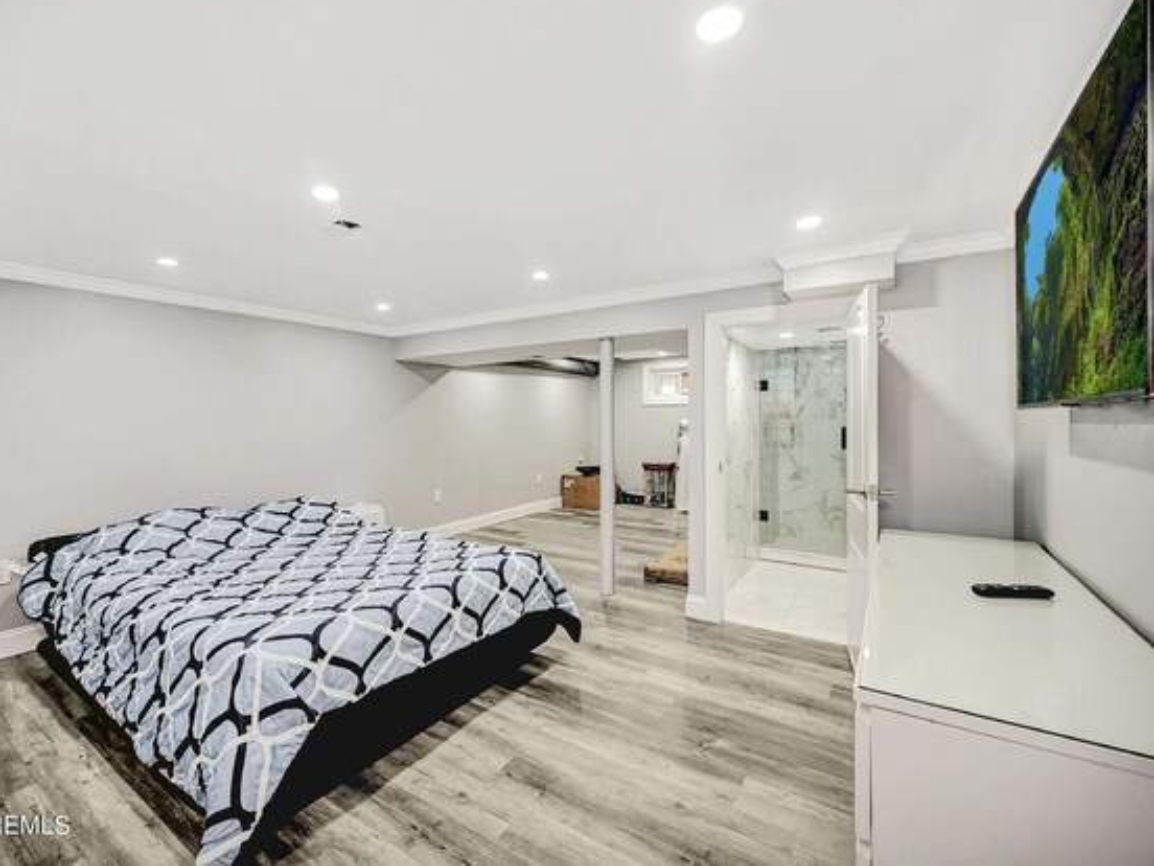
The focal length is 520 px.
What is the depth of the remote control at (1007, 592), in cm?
152.3
